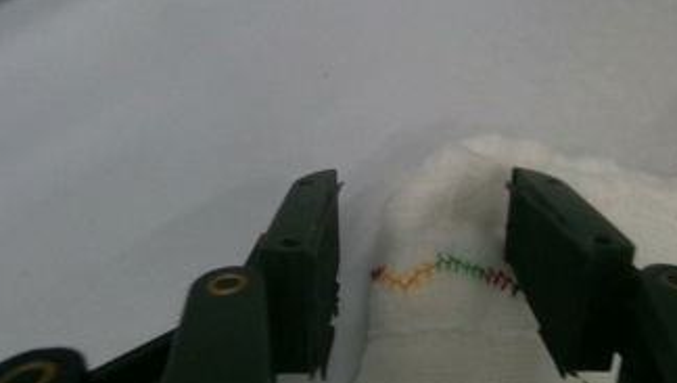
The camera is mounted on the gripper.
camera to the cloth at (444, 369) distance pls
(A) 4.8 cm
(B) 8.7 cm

(B) 8.7 cm

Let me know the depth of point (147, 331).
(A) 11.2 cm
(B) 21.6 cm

(A) 11.2 cm

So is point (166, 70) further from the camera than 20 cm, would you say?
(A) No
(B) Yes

(A) No

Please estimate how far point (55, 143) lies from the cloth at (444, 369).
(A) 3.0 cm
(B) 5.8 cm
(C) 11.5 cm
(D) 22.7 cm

(C) 11.5 cm

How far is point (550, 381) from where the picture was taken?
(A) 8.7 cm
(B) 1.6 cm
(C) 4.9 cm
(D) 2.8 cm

(A) 8.7 cm

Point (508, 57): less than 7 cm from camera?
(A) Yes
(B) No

(B) No

